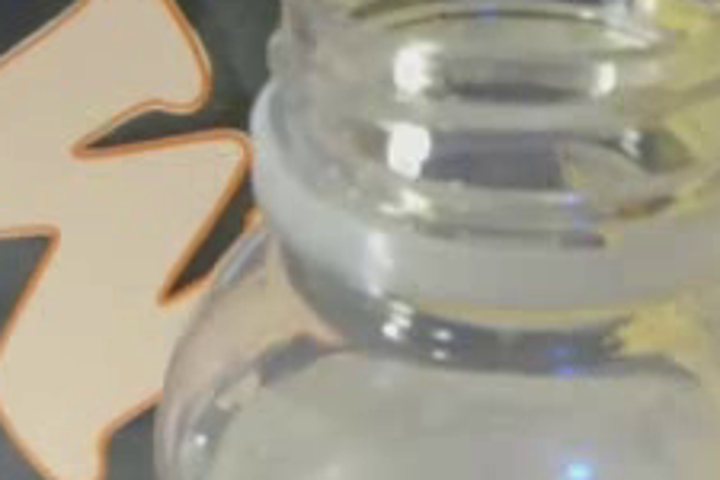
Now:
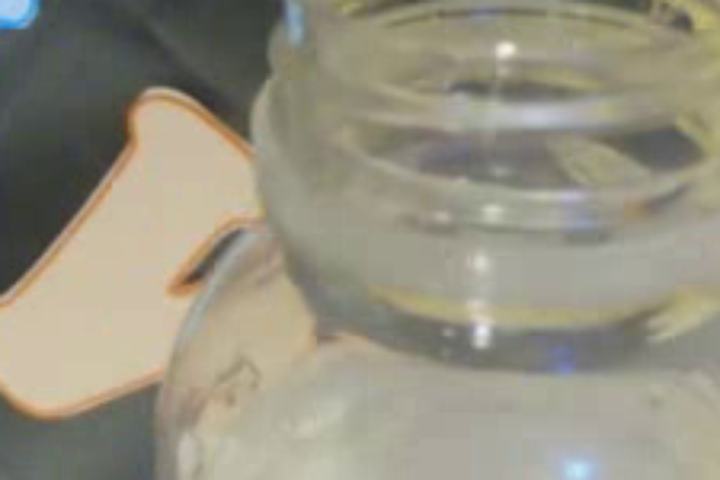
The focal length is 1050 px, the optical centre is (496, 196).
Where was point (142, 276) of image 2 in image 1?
[52, 130]
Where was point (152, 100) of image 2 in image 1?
out of view
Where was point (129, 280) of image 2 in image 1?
[39, 130]
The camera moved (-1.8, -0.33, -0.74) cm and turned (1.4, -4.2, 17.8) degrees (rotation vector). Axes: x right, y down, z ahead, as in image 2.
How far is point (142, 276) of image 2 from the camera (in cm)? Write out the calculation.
Same point in image 1: (52, 130)
Lens distortion: too large to triangulate
Estimated depth ≈ 81.7 cm
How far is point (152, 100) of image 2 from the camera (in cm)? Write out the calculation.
Same point in image 1: out of view, so can't triangulate
Estimated depth ≈ 81.5 cm
